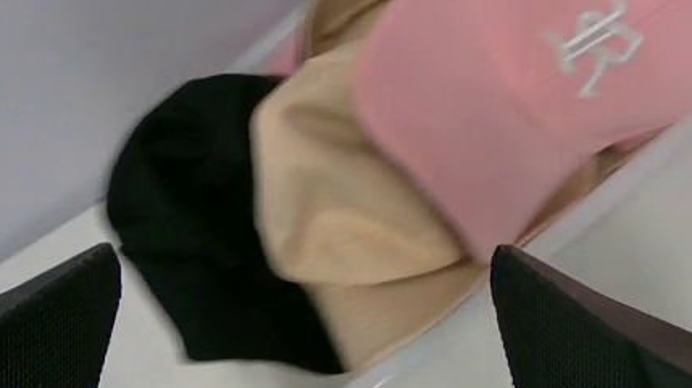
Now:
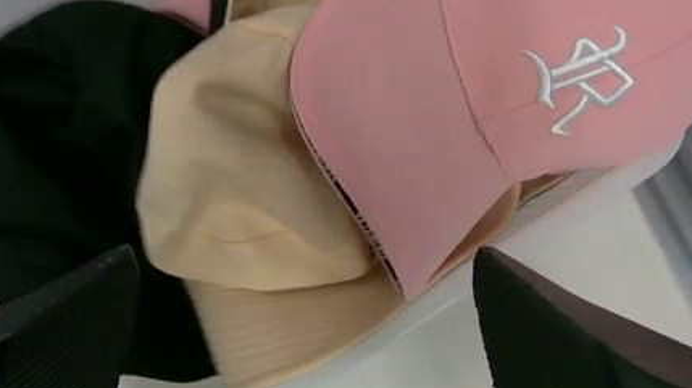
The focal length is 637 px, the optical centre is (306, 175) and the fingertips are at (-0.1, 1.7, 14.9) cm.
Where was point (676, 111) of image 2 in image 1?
out of view
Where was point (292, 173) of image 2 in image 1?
[378, 177]
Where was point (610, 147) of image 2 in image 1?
[644, 100]
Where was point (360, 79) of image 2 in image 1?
[410, 84]
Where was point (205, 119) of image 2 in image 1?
[296, 139]
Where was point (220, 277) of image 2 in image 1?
[335, 276]
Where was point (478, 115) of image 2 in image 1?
[514, 95]
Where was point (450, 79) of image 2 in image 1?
[485, 70]
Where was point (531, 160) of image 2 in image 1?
[573, 125]
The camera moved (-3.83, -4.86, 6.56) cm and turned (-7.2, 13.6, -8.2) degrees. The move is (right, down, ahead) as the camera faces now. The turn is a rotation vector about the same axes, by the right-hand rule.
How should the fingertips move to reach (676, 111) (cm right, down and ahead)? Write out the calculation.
Match in image 1: out of view, so can't triangulate
Estimated depth ≈ 28.5 cm
Right of the camera ≈ 16.8 cm
Down from the camera ≈ -2.8 cm
From the fingertips = (right, down, depth) - fingertips = (16.8, -2.8, 28.5) - (-0.1, 1.7, 14.9) = (16.9, -4.5, 13.6) cm
Between the fingers? no
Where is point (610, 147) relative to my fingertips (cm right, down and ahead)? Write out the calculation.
Match in image 1: (644, 100)
Lens distortion: small
With the camera's turn undone = (644, 100) rotated by (7.2, -13.6, 8.2) degrees = (485, 63)
Disparity in x = 485 - 610 = -125 px
Pixels from centre = 485 - 306 = 179 px
Depth = (focal length · move right - pixels from centre · move ahead) / disparity = (637 · (-3.83) - 179 · 6.56) / (-125) = (-2439.71 - 1174.24) / (-125) = -3613.95 / (-125) = 28.9 cm
Right of the camera = (x - centre x) · depth / focal length = (610 - 306) · 28.9 / 637 = 13.8 cm
Down from the camera = (y - centre y) · depth / focal length = (147 - 175) · 28.9 / 637 = -1.3 cm
From the fingertips = (right, down, depth) - fingertips = (13.8, -1.3, 28.9) - (-0.1, 1.7, 14.9) = (13.9, -3.0, 14.0) cm
Between the fingers? no
